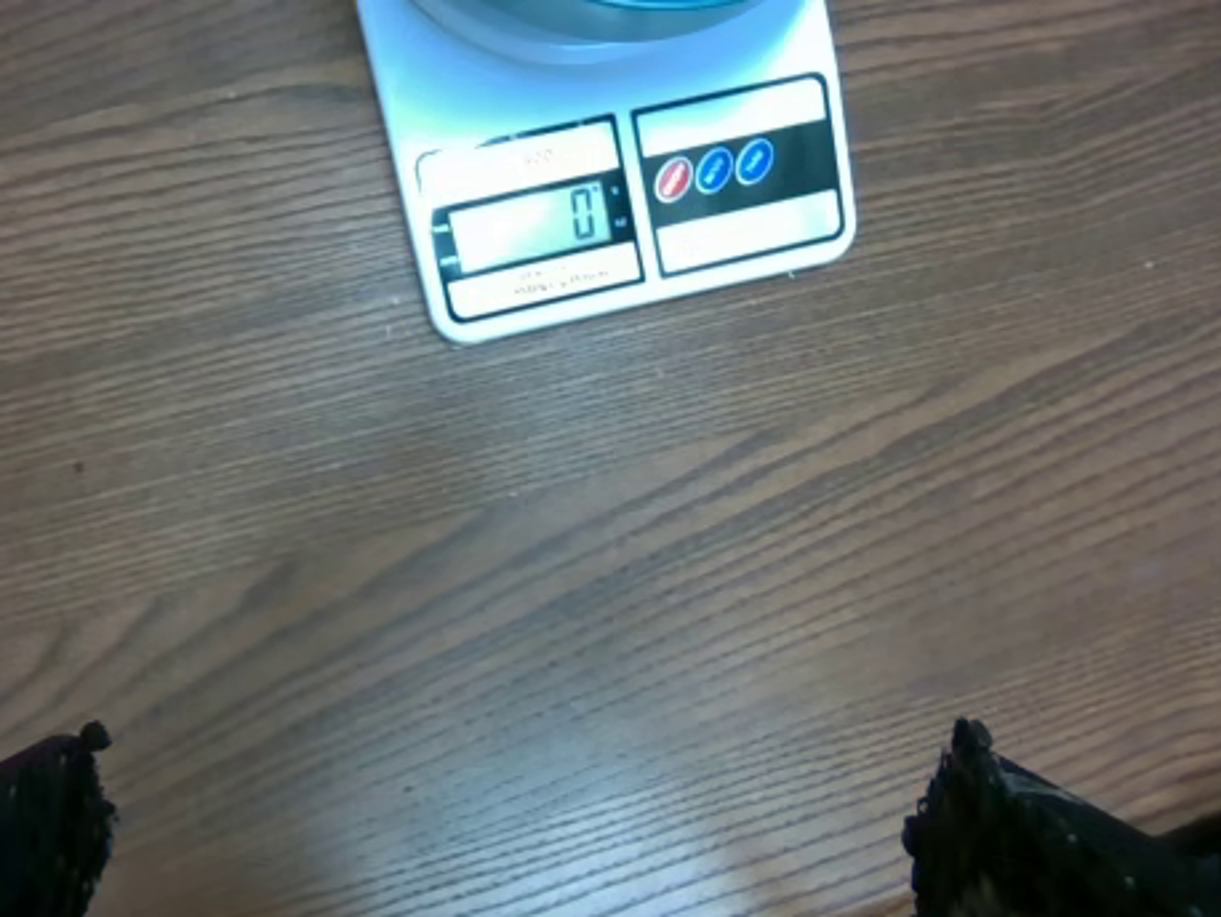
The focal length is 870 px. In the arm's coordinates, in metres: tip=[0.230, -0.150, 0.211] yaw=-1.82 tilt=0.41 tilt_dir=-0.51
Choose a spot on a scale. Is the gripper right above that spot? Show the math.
Scale: pixel (619, 137)
Where the gripper would land: (461, 536)
Gap right in the image: about 0.051 m
Gap up in the image: about 0.137 m
Image right, in the arm's axes = (cos(yaw), sin(yaw)) = (cos(-1.82), sin(-1.82)) = (-0.247, -0.969)
Image up, in the arm's axes = (-sin(yaw), cos(yaw)) = (0.969, -0.247)
Move = gap right * image right + gap up * image up = 0.051 * (-0.247, -0.969) + 0.137 * (0.969, -0.247) = (0.120, -0.083) m
Goal = tip + move = (0.230, -0.150) + (0.120, -0.083) = (0.350, -0.233) m
Distance to move = sqrt(0.120^2 + (-0.083)^2) = 0.146 m
Lined up (within 0.02 m)? 0.146 >= 0.02, so no
